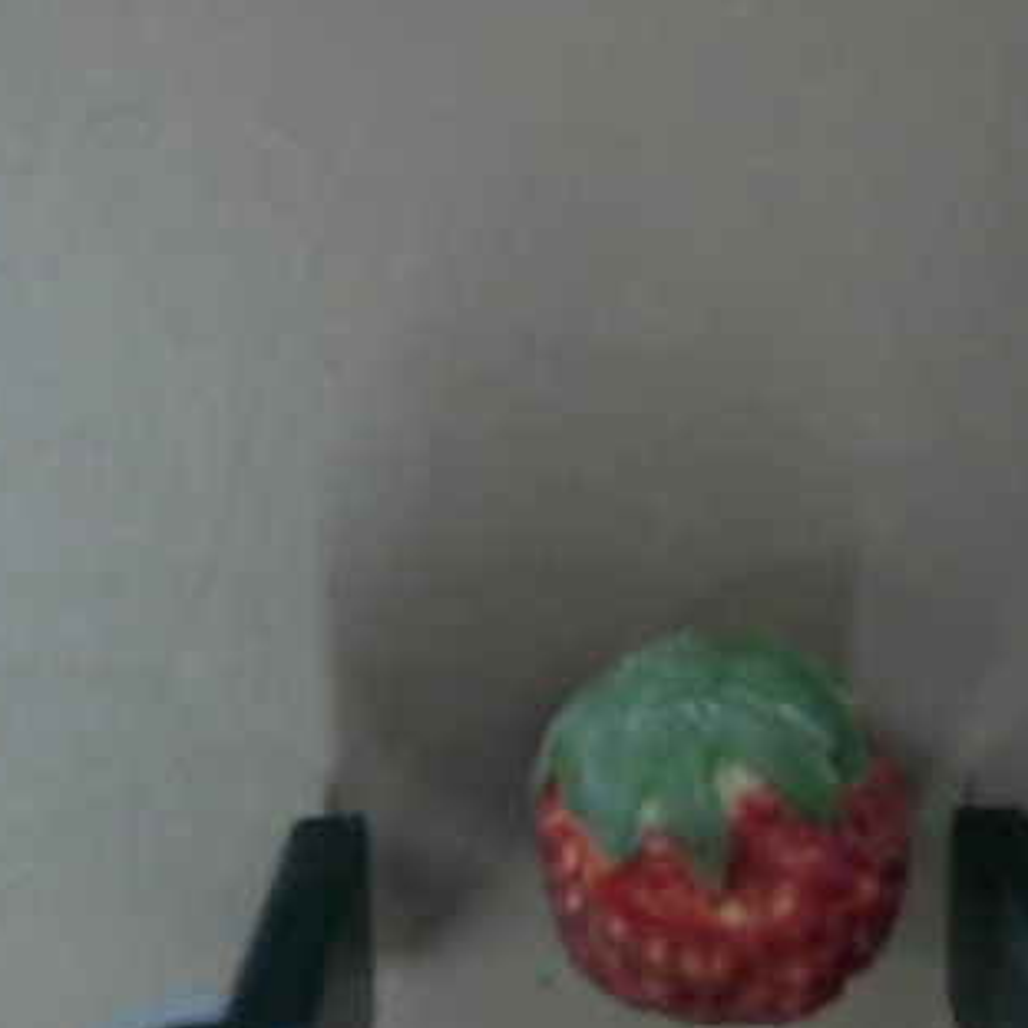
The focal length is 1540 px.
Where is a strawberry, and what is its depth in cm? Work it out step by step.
Position in the image: (722, 821)
Opposite edges: (720, 636), (720, 1019)
Size in the image = 1019 − 636 = 383 px
Real size ≈ 3.1 cm
Depth = focal length × real size ÷ size in the image = 1540 × 3.1 ÷ 383 = 12.5 cm
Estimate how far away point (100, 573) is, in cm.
14.6
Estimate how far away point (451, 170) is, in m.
0.137
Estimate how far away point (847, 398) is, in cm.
14.2
